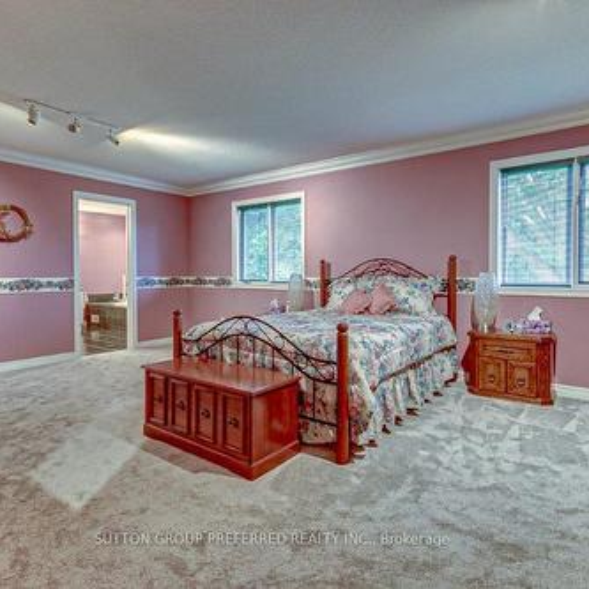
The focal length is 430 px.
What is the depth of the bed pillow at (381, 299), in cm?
452.0
